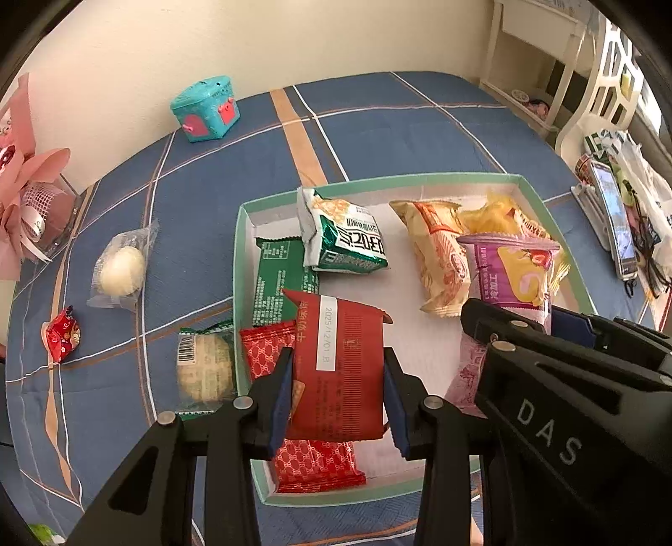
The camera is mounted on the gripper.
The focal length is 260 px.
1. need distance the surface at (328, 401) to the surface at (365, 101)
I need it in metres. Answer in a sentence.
The direct distance between the surface at (328, 401) and the surface at (365, 101) works out to 0.400 m.
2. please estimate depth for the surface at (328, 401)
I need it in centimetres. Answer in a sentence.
The depth of the surface at (328, 401) is 10.1 cm.
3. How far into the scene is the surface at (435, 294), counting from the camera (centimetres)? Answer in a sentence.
The z-distance from the camera to the surface at (435, 294) is 16.1 cm.
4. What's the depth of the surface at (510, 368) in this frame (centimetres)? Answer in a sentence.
The surface at (510, 368) lies at roughly 4.7 cm from the camera.
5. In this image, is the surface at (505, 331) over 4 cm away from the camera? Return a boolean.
True
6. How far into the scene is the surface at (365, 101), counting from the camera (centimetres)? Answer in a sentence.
The surface at (365, 101) is at a depth of 31.8 cm.
